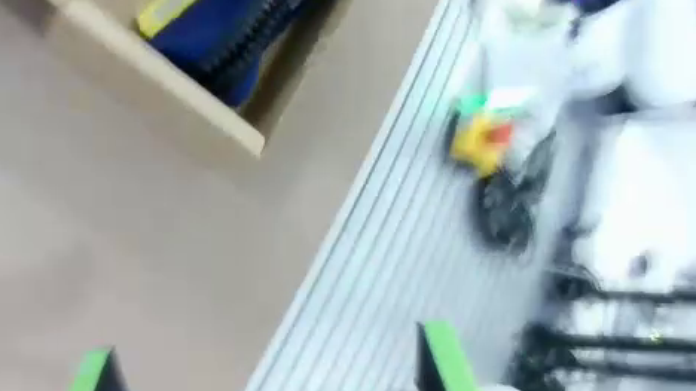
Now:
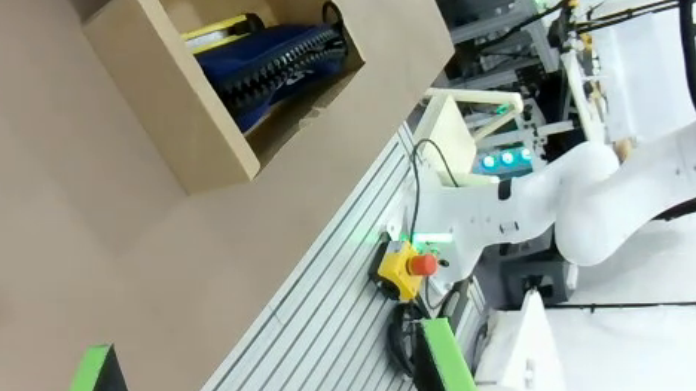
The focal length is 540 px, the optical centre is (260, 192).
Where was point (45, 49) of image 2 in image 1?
[11, 85]
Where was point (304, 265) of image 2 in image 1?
[370, 162]
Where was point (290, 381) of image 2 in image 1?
[378, 282]
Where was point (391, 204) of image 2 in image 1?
[458, 64]
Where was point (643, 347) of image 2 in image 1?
out of view
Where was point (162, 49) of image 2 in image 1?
[119, 59]
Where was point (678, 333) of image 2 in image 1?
out of view
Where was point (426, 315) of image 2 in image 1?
[514, 175]
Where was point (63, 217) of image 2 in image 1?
[85, 243]
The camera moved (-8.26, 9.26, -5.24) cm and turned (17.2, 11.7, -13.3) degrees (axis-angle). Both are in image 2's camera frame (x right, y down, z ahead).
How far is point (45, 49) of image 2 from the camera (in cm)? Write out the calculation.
Same point in image 1: (11, 85)
Lens distortion: too large to triangulate
Depth ≈ 40.6 cm
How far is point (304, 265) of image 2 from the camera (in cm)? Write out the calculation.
Same point in image 1: (370, 162)
Lens distortion: small
Without the rotation = (370, 162) rotated by (-17.2, -11.7, 13.3) degrees = (245, 339)
Parallax in y = 339 - 265 = 74 px
Pixels from centre = 339 - 192 = 147 px
Depth = (focal length × move down - pixels from centre × move ahead) / parallax = (540 × 9.26 - 147 × (-5.24)) / 74 = (5000.4 - (-770.28)) / 74 = 5770.68 / 74 = 78.0 cm
